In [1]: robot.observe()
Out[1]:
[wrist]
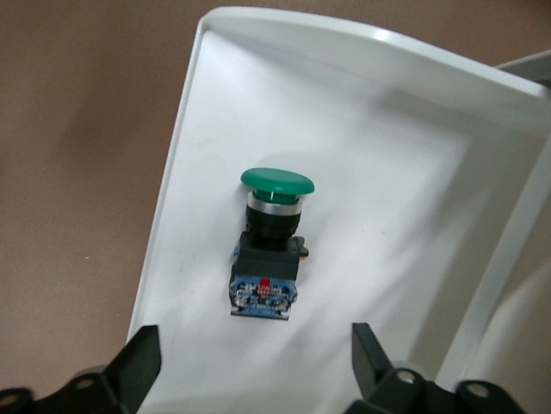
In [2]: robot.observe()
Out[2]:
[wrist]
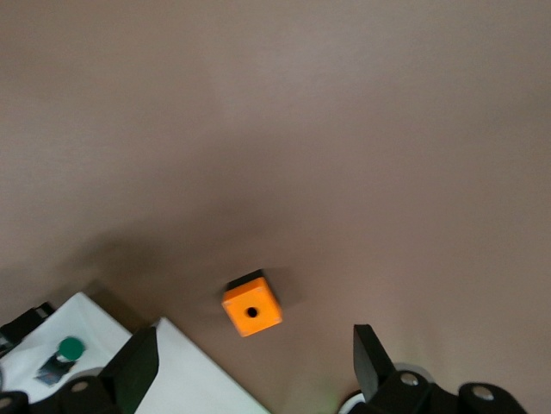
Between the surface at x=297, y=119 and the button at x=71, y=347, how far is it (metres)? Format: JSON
{"estimate_m": 0.522}

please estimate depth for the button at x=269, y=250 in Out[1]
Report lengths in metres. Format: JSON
{"estimate_m": 0.192}

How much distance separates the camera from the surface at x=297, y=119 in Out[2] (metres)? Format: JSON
{"estimate_m": 0.530}

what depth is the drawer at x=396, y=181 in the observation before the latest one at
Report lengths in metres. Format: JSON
{"estimate_m": 0.209}

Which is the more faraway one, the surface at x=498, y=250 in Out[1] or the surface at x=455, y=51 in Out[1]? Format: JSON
{"estimate": "surface at x=455, y=51 in Out[1]"}

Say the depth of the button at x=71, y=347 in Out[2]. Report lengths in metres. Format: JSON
{"estimate_m": 0.540}

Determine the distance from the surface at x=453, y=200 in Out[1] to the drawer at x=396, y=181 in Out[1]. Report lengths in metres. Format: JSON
{"estimate_m": 0.036}

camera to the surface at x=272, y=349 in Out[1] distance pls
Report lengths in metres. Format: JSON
{"estimate_m": 0.239}

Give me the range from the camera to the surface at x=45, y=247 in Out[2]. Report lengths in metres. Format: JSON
{"estimate_m": 0.590}

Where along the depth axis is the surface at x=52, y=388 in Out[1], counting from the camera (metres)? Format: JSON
{"estimate_m": 0.324}

